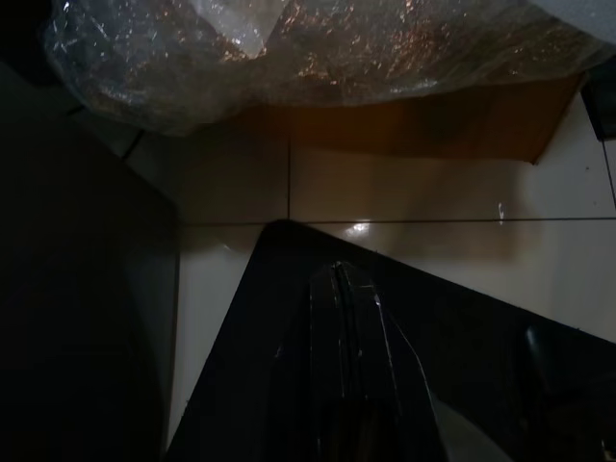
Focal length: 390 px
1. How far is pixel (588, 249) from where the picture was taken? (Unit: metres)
approximately 0.616 metres
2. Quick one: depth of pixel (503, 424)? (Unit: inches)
approximately 22.3 inches
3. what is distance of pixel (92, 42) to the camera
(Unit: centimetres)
approximately 32.7 centimetres
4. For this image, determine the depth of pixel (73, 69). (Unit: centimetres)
approximately 34.4 centimetres
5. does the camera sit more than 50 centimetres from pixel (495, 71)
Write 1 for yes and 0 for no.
0
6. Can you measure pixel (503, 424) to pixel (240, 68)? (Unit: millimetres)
approximately 606 millimetres
